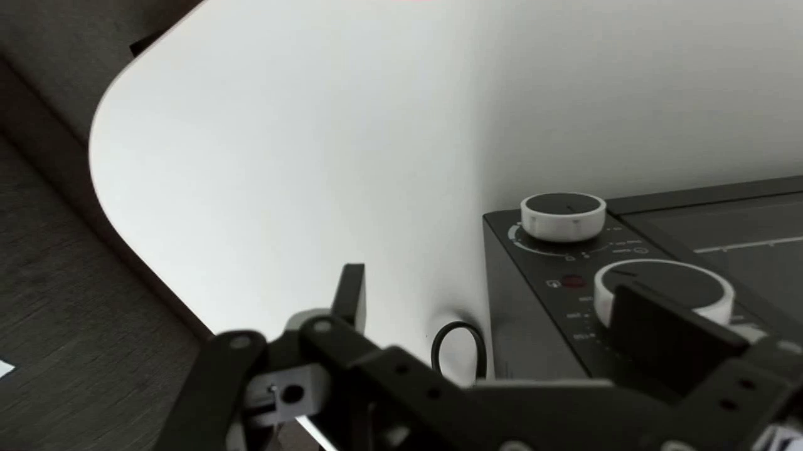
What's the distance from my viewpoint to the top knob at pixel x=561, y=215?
22.6 centimetres.

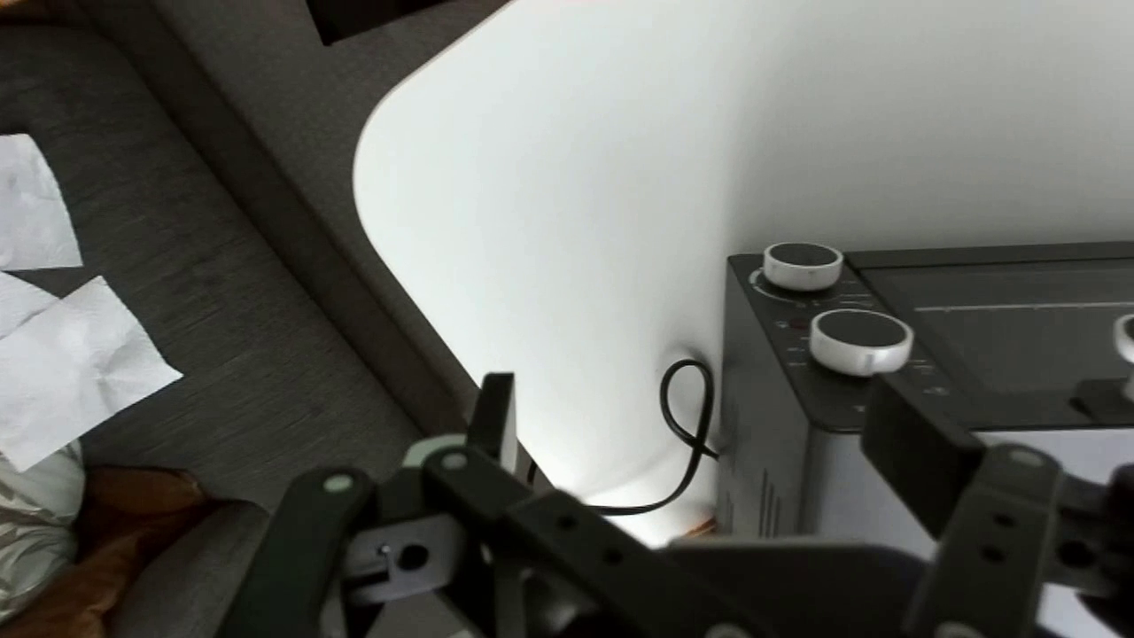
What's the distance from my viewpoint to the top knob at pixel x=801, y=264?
35.5 centimetres.

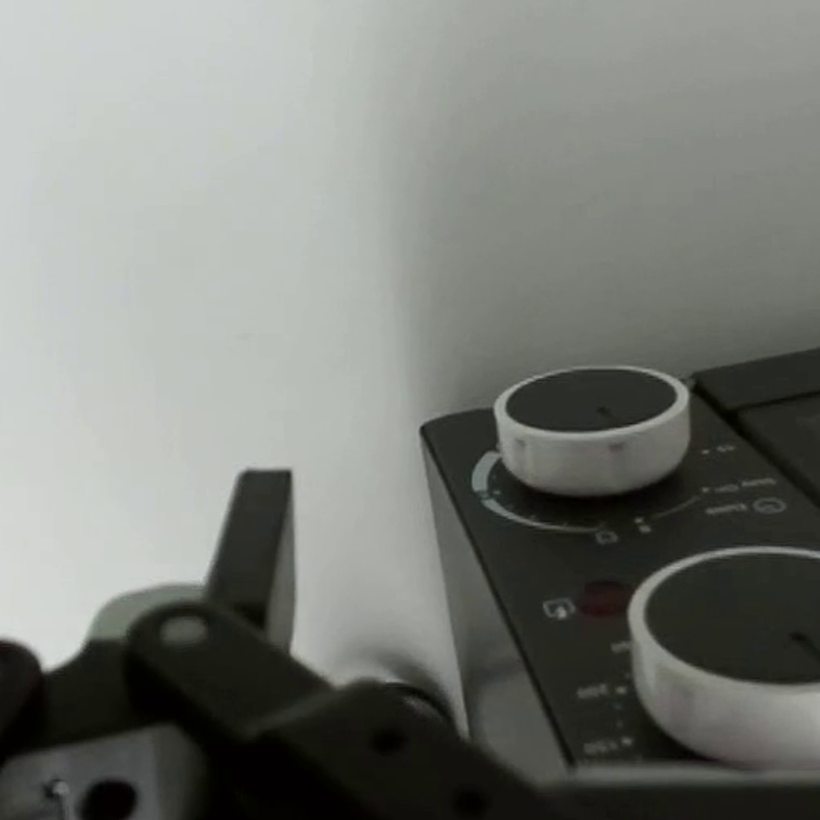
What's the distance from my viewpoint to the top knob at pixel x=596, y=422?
24.5 centimetres.

